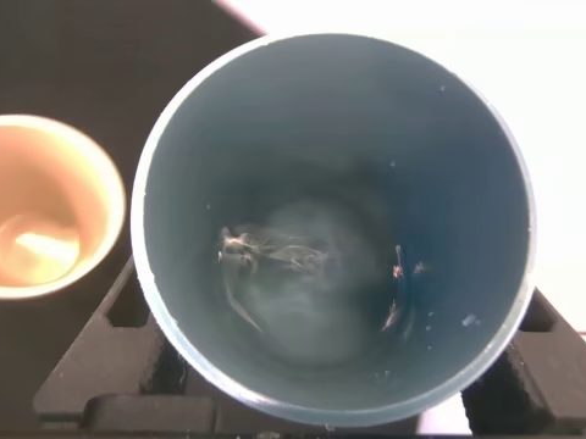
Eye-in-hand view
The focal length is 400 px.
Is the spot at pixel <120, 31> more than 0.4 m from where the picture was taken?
no

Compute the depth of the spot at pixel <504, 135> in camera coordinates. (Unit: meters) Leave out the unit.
0.074

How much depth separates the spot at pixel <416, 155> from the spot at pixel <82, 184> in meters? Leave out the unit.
0.110

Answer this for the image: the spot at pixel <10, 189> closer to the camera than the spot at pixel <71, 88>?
yes

